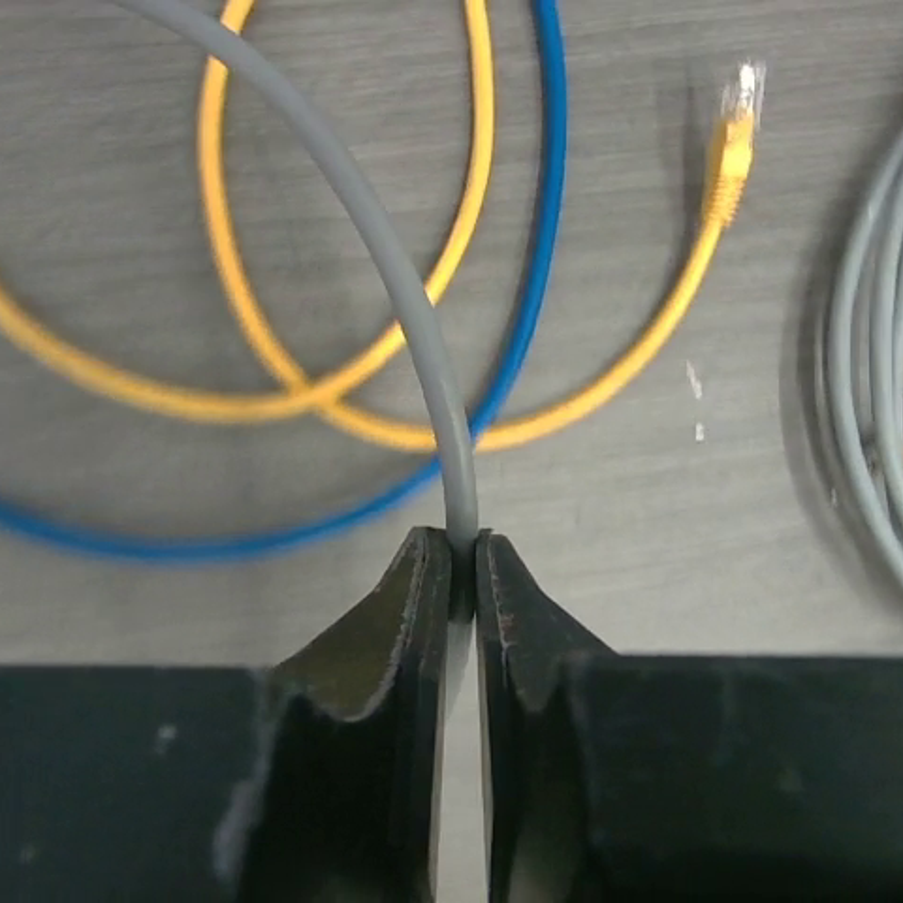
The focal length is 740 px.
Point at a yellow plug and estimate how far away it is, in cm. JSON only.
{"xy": [728, 164], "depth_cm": 21.7}
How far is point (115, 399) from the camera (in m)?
0.224
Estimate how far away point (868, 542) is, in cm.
25.9
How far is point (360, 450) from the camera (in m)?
0.234
